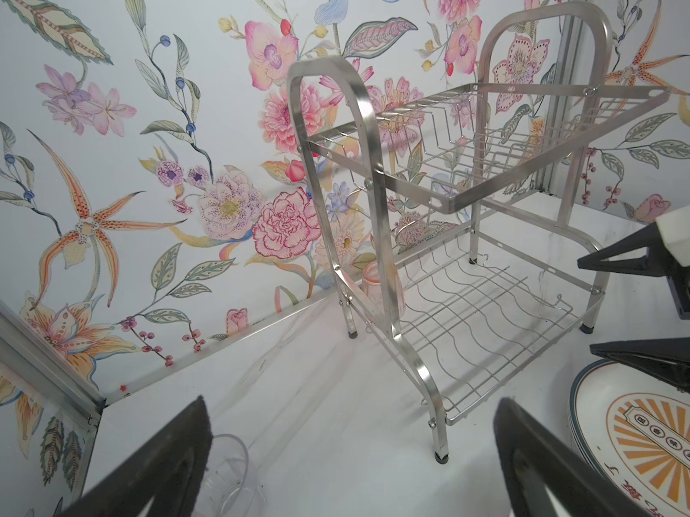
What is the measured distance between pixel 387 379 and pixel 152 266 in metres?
0.435

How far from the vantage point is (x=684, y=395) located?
346mm

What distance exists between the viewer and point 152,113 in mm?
426

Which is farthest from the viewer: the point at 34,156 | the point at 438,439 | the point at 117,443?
the point at 117,443

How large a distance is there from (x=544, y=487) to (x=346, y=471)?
361mm

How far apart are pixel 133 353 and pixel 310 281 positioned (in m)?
0.355

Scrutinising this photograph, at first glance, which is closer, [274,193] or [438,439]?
[438,439]

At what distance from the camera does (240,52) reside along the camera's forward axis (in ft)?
1.447

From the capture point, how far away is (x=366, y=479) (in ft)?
1.194

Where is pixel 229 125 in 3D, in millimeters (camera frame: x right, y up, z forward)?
(-188, 204, 476)

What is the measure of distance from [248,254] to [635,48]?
2.977 ft

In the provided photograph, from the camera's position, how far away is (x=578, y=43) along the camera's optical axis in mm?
666

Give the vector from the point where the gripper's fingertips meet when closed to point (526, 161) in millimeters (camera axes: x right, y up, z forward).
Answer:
(128, 113, 108)

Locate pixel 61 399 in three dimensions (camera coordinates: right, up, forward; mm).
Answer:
(-472, -220, 503)

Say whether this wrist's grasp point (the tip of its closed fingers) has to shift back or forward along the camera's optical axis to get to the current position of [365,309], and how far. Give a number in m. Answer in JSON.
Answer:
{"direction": "forward", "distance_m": 0.286}

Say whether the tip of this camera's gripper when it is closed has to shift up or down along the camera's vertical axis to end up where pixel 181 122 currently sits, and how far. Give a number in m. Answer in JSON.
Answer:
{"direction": "up", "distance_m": 0.243}

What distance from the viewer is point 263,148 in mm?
515

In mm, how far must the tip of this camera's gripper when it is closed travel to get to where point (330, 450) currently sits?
360

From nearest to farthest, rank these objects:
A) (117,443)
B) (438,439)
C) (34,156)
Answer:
(438,439) → (34,156) → (117,443)

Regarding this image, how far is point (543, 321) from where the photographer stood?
1.591ft

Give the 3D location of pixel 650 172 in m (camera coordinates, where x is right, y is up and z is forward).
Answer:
(0.701, 0.185, 0.645)

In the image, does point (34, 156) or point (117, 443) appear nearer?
point (34, 156)

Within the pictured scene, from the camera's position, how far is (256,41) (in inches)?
17.49

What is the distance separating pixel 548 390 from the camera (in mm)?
400

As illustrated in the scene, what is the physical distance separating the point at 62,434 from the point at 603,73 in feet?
2.971

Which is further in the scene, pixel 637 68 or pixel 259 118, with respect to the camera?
pixel 637 68

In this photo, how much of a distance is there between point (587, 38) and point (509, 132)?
23.8 cm
